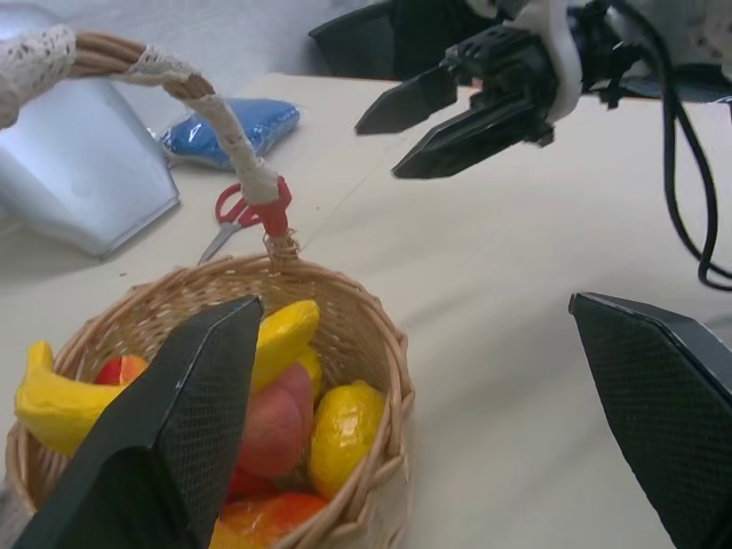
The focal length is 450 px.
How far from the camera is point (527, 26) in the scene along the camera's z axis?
0.228 m

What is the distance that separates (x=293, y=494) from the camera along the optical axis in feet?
0.757

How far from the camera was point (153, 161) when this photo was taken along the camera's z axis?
0.547 metres

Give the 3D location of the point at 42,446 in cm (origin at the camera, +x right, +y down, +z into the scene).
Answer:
(-14.8, 7.8, 20.8)

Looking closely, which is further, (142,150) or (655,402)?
(142,150)

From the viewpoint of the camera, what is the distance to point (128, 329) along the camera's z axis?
0.285 meters

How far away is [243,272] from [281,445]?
0.121m

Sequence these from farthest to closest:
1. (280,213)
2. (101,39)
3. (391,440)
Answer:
(280,213)
(391,440)
(101,39)

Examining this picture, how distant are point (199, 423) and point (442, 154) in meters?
0.171

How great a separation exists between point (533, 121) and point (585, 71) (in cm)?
4.8

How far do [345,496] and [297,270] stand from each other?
0.156m

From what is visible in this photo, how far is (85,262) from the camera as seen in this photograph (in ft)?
1.652

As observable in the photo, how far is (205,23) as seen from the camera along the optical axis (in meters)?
0.774

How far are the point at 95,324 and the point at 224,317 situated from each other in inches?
8.90

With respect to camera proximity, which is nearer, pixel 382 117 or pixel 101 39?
pixel 101 39

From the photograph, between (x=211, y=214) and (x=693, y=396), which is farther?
(x=211, y=214)

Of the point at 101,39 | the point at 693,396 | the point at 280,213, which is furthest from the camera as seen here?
the point at 280,213

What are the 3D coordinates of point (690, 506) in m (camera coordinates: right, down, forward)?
(0.047, 0.033, 0.065)

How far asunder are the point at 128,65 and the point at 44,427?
0.520ft

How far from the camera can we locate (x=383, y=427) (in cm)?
19.7

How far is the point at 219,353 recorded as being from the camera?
7.5 centimetres

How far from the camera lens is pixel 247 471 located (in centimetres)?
23.5

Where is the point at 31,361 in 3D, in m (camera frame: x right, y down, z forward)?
(-0.169, 0.043, 0.228)
